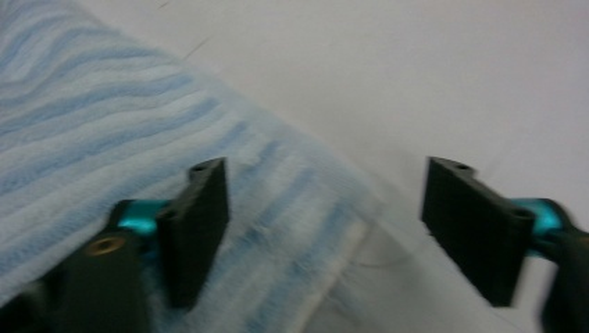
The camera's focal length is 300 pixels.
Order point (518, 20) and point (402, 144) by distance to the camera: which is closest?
point (402, 144)

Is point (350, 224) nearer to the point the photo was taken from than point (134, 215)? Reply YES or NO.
NO

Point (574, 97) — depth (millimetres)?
roughly 130 millimetres

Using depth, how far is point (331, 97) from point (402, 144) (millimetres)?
roughly 39 millimetres

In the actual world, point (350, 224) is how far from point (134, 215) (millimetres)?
roughly 76 millimetres

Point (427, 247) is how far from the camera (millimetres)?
roughly 111 millimetres

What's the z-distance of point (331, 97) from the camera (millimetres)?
roughly 141 millimetres

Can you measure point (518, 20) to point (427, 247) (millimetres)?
roughly 127 millimetres

